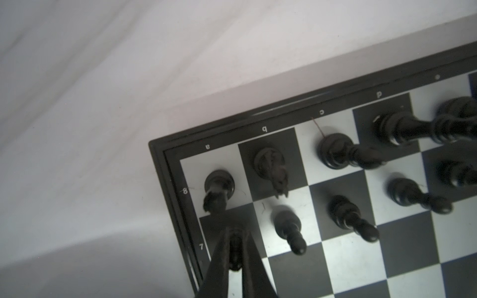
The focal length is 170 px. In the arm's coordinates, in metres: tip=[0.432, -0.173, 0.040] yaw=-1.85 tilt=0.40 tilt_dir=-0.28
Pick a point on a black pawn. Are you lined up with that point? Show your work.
Black pawn: pixel (235, 250)
Spot straight below the gripper: (234, 230)
Error right in the image ≈ 0.001 m
Error up in the image ≈ 0.000 m
Image right, in the arm's axes = (cos(yaw), sin(yaw)) = (cos(-1.85), sin(-1.85)) = (-0.276, -0.961)
Image up, in the arm's axes = (-sin(yaw), cos(yaw)) = (0.961, -0.276)
Move = error right · image right + error up · image up = 0.001 · (-0.276, -0.961) + 0.000 · (0.961, -0.276) = (0.000, -0.001) m
Target = tip + move = (0.432, -0.173) + (0.000, -0.001) = (0.432, -0.174) m
Distance to move = √(0.000² + (-0.001)²) = 0.001 m
Lined up (within 0.02 m)? 0.001 < 0.02, so yes
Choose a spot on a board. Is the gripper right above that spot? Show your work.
Board: pixel (356, 258)
Spot straight below the gripper: (234, 230)
Error right in the image ≈ 0.079 m
Error up in the image ≈ -0.018 m
Image right, in the arm's axes = (cos(yaw), sin(yaw)) = (cos(-1.85), sin(-1.85)) = (-0.276, -0.961)
Image up, in the arm's axes = (-sin(yaw), cos(yaw)) = (0.961, -0.276)
Move = error right · image right + error up · image up = 0.079 · (-0.276, -0.961) + (-0.018) · (0.961, -0.276) = (-0.039, -0.071) m
Target = tip + move = (0.432, -0.173) + (-0.039, -0.071) = (0.393, -0.244) m
Distance to move = √((-0.039)² + (-0.071)²) = 0.081 m
Lined up (within 0.02 m)? 0.081 ≥ 0.02, so no
